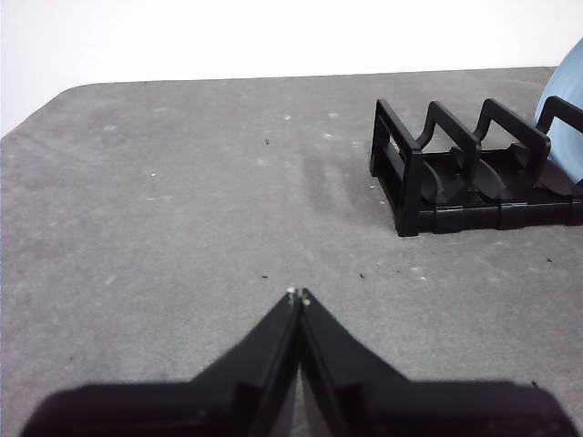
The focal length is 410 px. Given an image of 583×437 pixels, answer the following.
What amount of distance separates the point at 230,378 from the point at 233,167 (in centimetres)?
39.8

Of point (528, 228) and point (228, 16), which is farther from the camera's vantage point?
point (228, 16)

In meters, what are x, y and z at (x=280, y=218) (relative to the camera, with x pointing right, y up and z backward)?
(-0.017, 0.001, -0.379)

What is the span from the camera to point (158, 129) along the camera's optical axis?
55.7cm

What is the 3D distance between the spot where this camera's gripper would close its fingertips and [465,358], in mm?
165

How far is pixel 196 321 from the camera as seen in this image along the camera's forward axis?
0.909 feet

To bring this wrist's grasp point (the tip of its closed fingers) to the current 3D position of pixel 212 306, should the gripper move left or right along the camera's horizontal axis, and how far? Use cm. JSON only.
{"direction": "left", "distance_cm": 6.0}

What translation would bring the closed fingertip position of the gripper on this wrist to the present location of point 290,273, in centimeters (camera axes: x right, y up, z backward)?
(-0.7, -1.5, -18.3)

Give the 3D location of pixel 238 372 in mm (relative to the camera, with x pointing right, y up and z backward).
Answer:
(-12, -30, -81)

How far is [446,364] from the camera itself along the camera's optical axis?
0.247m

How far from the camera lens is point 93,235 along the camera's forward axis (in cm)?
35.9

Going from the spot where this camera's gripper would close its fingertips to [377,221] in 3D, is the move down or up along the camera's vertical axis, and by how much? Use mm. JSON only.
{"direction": "up", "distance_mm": 25}

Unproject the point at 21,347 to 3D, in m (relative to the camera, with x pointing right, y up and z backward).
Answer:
(-0.175, -0.081, -0.262)

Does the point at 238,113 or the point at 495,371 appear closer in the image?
the point at 495,371

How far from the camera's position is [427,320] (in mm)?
276

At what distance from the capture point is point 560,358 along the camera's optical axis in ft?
0.816

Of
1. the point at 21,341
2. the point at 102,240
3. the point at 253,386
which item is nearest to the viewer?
the point at 253,386

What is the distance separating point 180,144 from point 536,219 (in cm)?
39.6

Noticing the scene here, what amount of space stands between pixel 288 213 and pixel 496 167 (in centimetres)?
22.1

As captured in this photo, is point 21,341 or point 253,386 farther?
point 21,341

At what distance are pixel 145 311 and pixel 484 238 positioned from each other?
27.4cm

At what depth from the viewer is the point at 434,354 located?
0.253 meters

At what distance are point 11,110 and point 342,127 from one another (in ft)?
1.999

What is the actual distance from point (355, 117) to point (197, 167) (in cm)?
24.4

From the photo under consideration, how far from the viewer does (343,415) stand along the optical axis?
6.7cm

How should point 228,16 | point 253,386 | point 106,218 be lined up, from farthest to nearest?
1. point 228,16
2. point 106,218
3. point 253,386

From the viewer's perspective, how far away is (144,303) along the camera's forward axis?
0.291 meters
